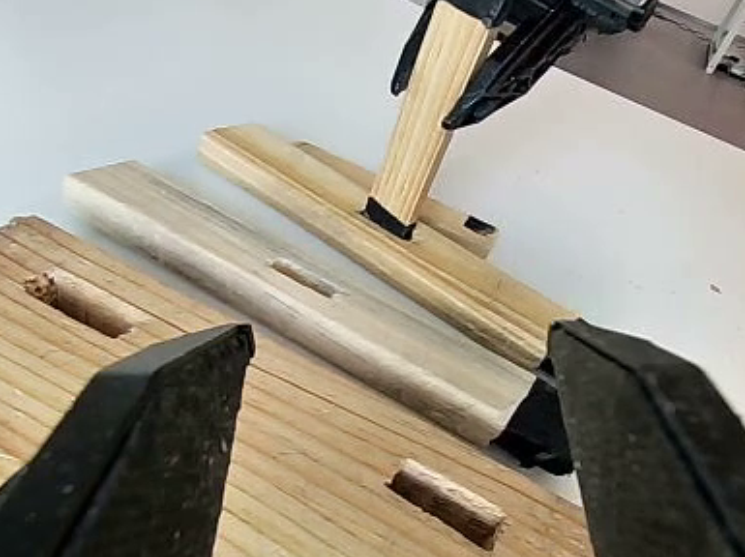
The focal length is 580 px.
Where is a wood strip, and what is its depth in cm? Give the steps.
Position in the image: (432, 370)
Edges: (76, 174), (509, 413)
Size in pixels = sqrt((509 - 76)^2 + (413 - 174)^2) = 495 px
Real size: about 20.2 cm
Distance = focal length * real size / size in pixels = 580 * 20.2 / 495 = 23.7 cm
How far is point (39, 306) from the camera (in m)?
0.180
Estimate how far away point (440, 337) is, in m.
0.244
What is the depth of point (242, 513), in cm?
15.1
